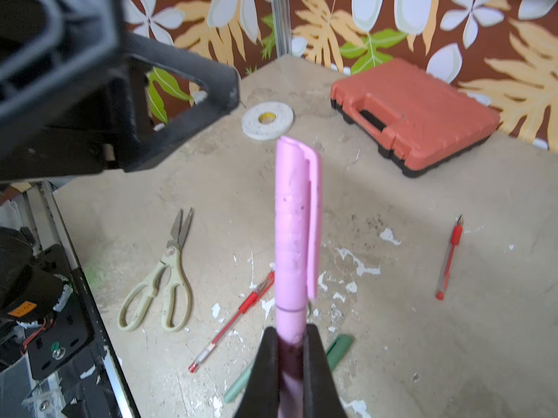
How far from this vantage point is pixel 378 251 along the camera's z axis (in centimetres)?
34.5

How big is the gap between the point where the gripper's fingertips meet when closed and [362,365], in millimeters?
236

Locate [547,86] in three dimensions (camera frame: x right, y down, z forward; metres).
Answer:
(0.461, -0.197, 0.389)

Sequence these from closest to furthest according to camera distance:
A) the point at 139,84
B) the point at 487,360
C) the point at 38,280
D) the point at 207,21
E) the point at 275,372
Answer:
the point at 275,372
the point at 139,84
the point at 487,360
the point at 38,280
the point at 207,21

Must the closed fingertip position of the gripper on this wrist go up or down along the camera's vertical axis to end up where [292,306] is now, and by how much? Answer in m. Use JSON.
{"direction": "up", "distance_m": 0.018}

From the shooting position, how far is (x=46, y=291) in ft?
1.097

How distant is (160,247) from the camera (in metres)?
0.400

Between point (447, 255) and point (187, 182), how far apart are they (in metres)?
0.461

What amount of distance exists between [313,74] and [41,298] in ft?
2.306

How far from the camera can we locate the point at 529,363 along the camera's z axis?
0.827ft

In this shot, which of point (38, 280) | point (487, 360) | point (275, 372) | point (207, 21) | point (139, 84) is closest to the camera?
point (275, 372)

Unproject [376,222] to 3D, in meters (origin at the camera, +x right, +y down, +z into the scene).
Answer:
(0.157, 0.020, 0.371)

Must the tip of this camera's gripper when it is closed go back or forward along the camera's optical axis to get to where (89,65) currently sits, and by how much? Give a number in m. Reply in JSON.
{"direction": "back", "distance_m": 0.043}

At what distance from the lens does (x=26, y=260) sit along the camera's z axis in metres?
0.298

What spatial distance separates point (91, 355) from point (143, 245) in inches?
6.01

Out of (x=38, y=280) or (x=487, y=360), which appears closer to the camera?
(x=487, y=360)

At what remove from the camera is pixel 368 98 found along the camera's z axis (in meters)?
0.466

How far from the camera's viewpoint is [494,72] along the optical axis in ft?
1.412

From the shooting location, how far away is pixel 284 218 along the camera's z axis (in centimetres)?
8.0

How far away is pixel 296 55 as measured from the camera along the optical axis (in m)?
0.763

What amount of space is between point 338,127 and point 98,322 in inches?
20.81

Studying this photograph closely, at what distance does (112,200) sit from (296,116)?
1.386 ft

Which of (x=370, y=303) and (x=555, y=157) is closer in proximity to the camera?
(x=370, y=303)

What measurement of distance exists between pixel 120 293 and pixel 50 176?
32.8 centimetres

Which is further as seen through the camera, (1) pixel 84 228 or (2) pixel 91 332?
(1) pixel 84 228

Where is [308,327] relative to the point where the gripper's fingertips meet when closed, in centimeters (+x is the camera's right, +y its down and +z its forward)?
(0.9, -0.8, -0.7)

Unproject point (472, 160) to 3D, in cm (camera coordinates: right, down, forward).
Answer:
(35.1, -8.3, 41.5)
